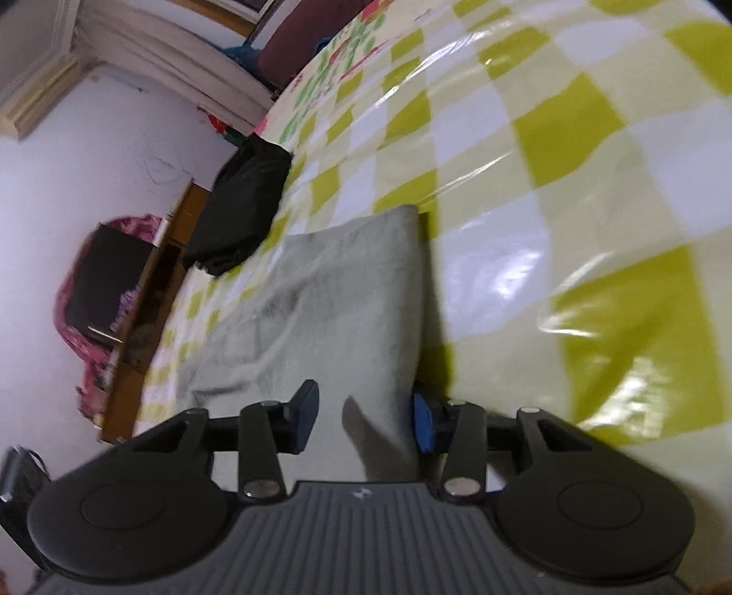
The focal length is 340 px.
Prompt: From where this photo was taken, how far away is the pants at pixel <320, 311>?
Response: Close to 180 mm.

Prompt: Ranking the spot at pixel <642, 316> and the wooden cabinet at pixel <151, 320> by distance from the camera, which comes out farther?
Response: The wooden cabinet at pixel <151, 320>, by depth.

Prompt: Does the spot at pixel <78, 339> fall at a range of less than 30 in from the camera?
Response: Nope

